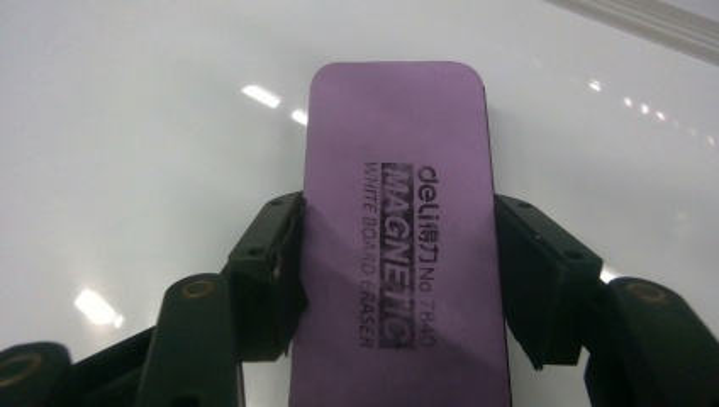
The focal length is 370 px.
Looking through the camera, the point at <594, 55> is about 14.0 centimeters away.
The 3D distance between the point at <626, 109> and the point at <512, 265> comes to 9.7 centimeters.
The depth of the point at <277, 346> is 7.2 centimeters.
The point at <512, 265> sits 7.8 centimeters from the camera.
